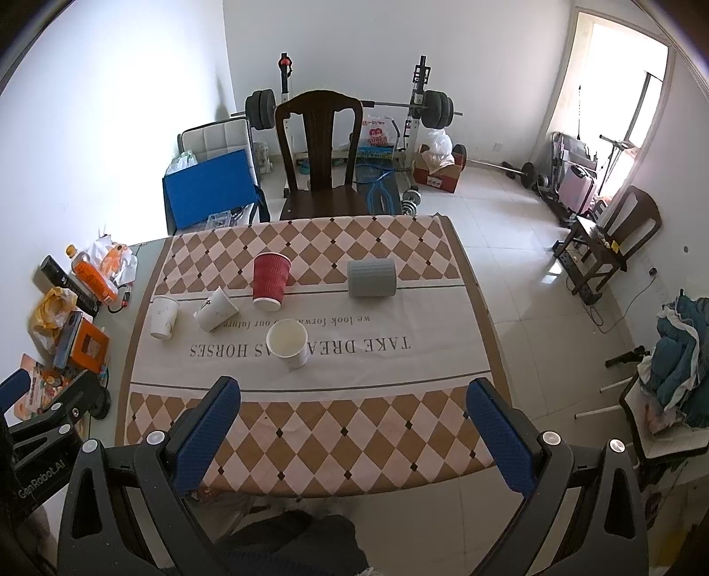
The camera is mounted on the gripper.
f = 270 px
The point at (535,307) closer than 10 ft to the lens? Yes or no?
Yes
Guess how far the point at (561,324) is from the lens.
4.6 ft
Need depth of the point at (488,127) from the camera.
6.7 ft
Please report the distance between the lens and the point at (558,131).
6.1 ft
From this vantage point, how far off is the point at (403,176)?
7.0 ft
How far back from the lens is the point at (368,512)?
2.9 ft
